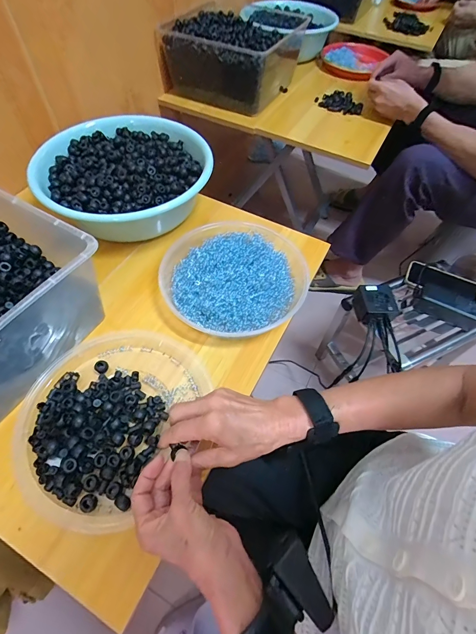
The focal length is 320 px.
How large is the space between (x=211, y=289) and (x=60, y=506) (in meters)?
0.324

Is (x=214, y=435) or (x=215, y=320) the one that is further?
(x=215, y=320)

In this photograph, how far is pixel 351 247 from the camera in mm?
957

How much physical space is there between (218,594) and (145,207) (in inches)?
19.52

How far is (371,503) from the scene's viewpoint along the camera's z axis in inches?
12.80

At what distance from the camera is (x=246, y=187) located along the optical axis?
1.362 metres

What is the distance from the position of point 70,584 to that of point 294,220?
3.810 ft

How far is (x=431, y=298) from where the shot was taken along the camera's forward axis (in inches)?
27.84

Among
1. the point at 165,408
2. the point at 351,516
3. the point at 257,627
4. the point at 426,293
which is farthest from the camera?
the point at 426,293

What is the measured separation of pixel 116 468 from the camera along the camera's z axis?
0.370 metres

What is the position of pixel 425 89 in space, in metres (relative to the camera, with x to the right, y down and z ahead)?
(0.493, -0.600, 0.856)

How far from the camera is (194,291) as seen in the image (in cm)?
49.8

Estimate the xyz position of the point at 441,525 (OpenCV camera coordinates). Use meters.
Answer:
(0.135, 0.138, 0.215)

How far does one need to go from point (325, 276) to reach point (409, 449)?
0.784 meters

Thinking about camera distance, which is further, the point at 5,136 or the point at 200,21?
the point at 200,21

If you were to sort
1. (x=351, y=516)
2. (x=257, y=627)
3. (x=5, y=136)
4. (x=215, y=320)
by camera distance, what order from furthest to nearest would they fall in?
(x=5, y=136) > (x=215, y=320) > (x=351, y=516) > (x=257, y=627)

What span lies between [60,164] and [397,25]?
125.6cm

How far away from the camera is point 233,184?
1356 millimetres

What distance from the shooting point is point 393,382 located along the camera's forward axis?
0.345 metres

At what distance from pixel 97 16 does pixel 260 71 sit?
0.349 metres

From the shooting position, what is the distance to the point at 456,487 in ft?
0.733

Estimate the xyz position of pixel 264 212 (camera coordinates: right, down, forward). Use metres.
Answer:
(0.104, -0.408, 1.262)

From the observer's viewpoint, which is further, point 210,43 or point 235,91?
point 235,91
